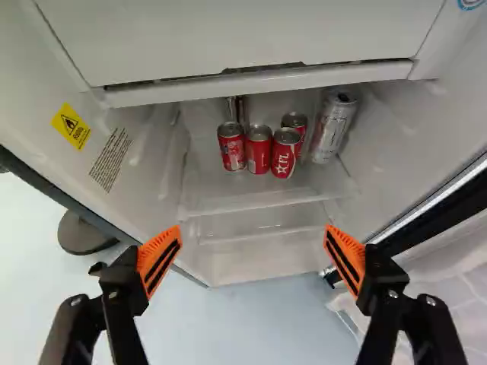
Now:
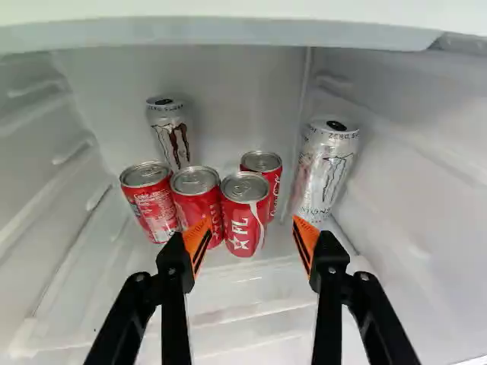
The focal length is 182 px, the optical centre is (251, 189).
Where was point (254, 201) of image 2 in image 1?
[293, 144]
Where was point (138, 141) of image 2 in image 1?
[207, 106]
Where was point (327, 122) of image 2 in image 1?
[338, 95]
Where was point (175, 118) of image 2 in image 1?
hidden
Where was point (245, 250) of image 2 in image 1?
[284, 173]
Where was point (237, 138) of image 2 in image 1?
[274, 101]
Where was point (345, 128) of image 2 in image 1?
[348, 100]
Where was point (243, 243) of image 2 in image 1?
[283, 169]
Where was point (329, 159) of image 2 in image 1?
[336, 119]
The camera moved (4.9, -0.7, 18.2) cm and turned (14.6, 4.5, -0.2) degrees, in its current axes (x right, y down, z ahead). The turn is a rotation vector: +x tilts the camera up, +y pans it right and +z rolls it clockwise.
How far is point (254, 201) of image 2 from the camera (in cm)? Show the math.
Match in image 1: (293, 144)
Lens distortion: small
Without the rotation = (293, 144) rotated by (-14.6, -4.5, 0.2) degrees = (277, 192)
Parallax in x = 277 - 254 = 23 px
Pixels from centre = 277 - 251 = 26 px
Depth = (focal length × move right - pixels from centre × move ahead) / parallax = (182 × 4.9 - 26 × 18.2) / 23 = (891.8 - 473.2) / 23 = 418.6 / 23 = 18.2 cm
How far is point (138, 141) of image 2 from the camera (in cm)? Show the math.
Match in image 1: (207, 106)
Lens distortion: small
Without the rotation = (207, 106) rotated by (-14.6, -4.5, 0.2) degrees = (196, 156)
Parallax in x = 196 - 138 = 58 px
Pixels from centre = 196 - 251 = -55 px
Depth = (focal length × move right - pixels from centre × move ahead) / parallax = (182 × 4.9 - (-55) × 18.2) / 58 = (891.8 - (-1001)) / 58 = 1892.8 / 58 = 32.6 cm
